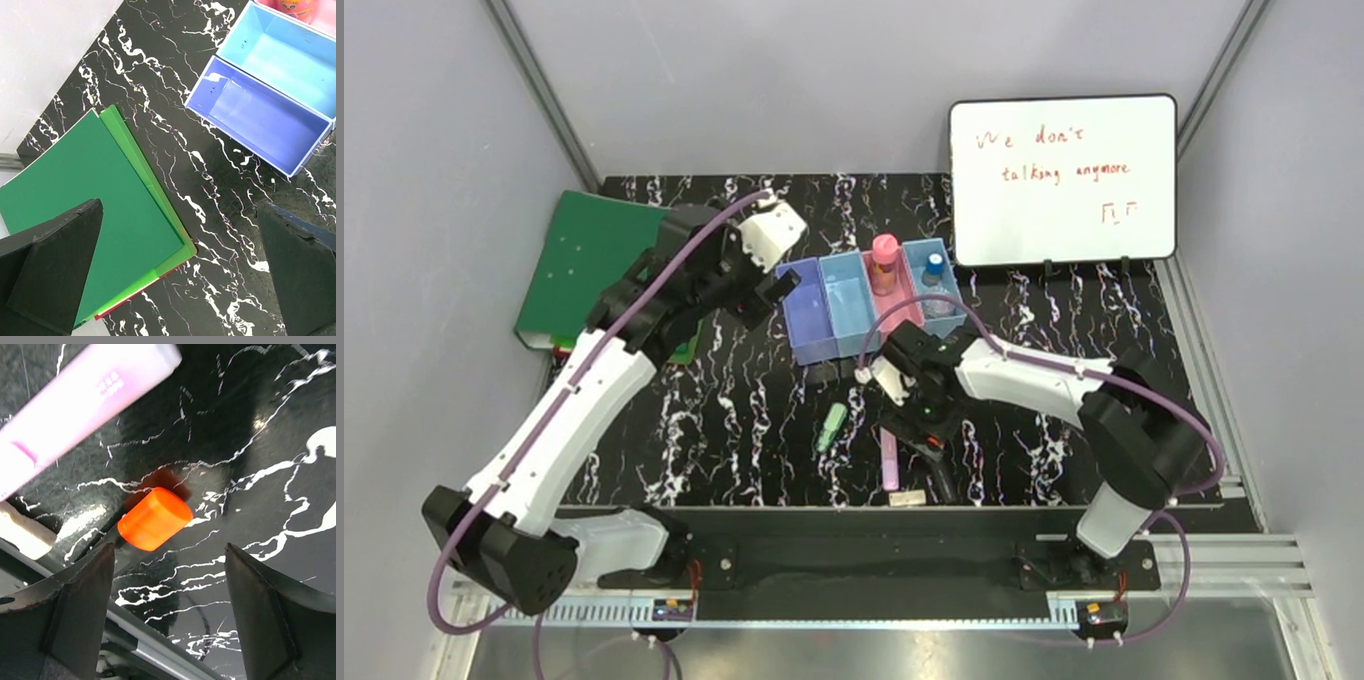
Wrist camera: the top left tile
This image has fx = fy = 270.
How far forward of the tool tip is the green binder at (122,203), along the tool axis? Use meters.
Approx. 0.182 meters.
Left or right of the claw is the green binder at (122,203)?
That's left.
